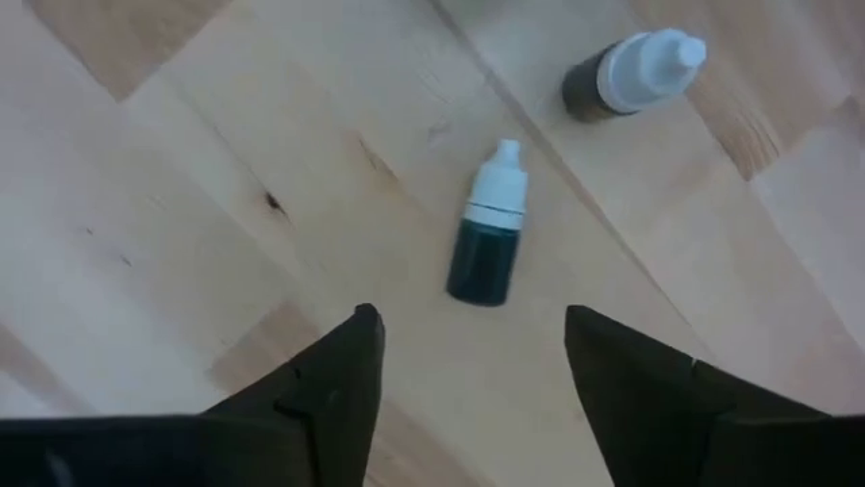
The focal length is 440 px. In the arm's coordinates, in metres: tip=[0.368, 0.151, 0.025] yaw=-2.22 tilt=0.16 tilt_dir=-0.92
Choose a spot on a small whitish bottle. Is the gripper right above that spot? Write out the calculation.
Small whitish bottle: pixel (488, 238)
Going straight down, the gripper lands at: (463, 287)
Gap right in the image ≈ 0.007 m
Gap up in the image ≈ 0.016 m
Image right, in the arm's axes = (cos(yaw), sin(yaw)) = (cos(-2.22), sin(-2.22)) = (-0.605, -0.797)
Image up, in the arm's axes = (-sin(yaw), cos(yaw)) = (0.797, -0.605)
Move = gap right · image right + gap up · image up = 0.007 · (-0.605, -0.797) + 0.016 · (0.797, -0.605) = (0.009, -0.015) m
Target = tip + move = (0.368, 0.151) + (0.009, -0.015) = (0.377, 0.136) m
Distance to move = √(0.009² + (-0.015)²) = 0.017 m
Lined up (within 0.02 m)? 0.017 < 0.02, so yes
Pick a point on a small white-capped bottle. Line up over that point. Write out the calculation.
Small white-capped bottle: pixel (644, 69)
Going straight down, the gripper lands at: (463, 287)
Gap right in the image ≈ 0.036 m
Gap up in the image ≈ 0.059 m
Image right, in the arm's axes = (cos(yaw), sin(yaw)) = (cos(-2.22), sin(-2.22)) = (-0.605, -0.797)
Image up, in the arm's axes = (-sin(yaw), cos(yaw)) = (0.797, -0.605)
Move = gap right · image right + gap up · image up = 0.036 · (-0.605, -0.797) + 0.059 · (0.797, -0.605) = (0.025, -0.064) m
Target = tip + move = (0.368, 0.151) + (0.025, -0.064) = (0.393, 0.087) m
Distance to move = √(0.025² + (-0.064)²) = 0.069 m
Lined up already (within 0.02 m)? 0.069 ≥ 0.02, so no
